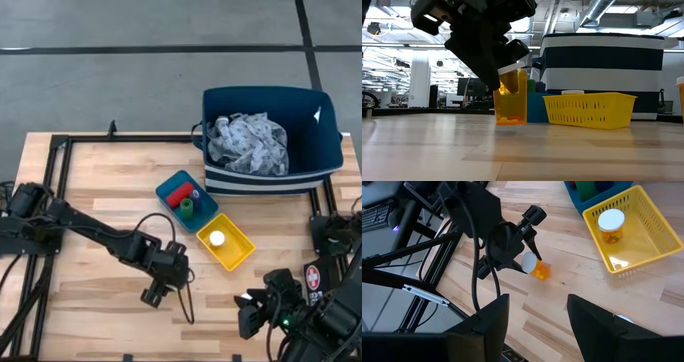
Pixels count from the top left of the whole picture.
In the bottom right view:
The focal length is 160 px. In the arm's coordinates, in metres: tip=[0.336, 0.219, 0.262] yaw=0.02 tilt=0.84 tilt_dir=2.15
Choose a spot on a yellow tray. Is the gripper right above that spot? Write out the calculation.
Yellow tray: pixel (651, 229)
Going straight down, the gripper lands at: (596, 319)
Gap right in the image: about 0.123 m
Gap up in the image: about 0.168 m
Image right, in the arm's axes = (cos(yaw), sin(yaw)) = (cos(0.02), sin(0.02)) = (1.000, 0.020)
Image up, in the arm's axes = (-sin(yaw), cos(yaw)) = (-0.020, 1.000)
Move = gap right * image right + gap up * image up = 0.123 * (1.000, 0.020) + 0.168 * (-0.020, 1.000) = (0.120, 0.170) m
Goal = tip + move = (0.336, 0.219) + (0.120, 0.170) = (0.456, 0.389) m
Length of the move = sqrt(0.120^2 + 0.170^2) = 0.208 m
Lined up (within 0.02 m)? 0.208 >= 0.02, so no
